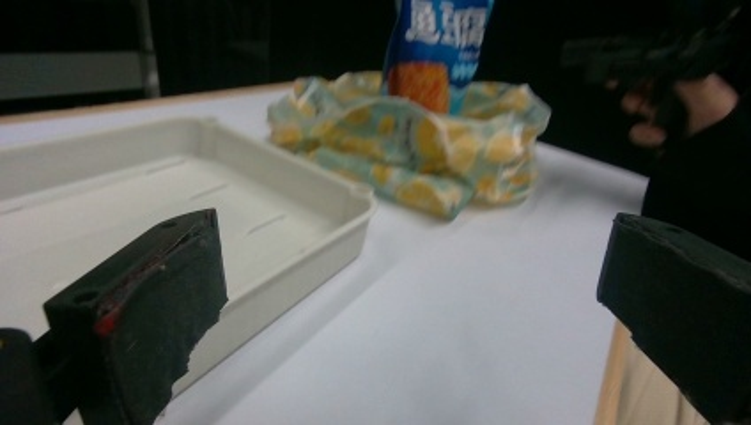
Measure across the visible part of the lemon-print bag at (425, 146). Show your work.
Real size ≈ 27.2 cm
Edge pixels: (271, 132), (534, 156)
Size in the image = √((534 − 271)² + (156 − 132)²) = 264 px
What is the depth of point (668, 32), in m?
0.359
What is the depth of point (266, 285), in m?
0.181
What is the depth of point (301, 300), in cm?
21.9
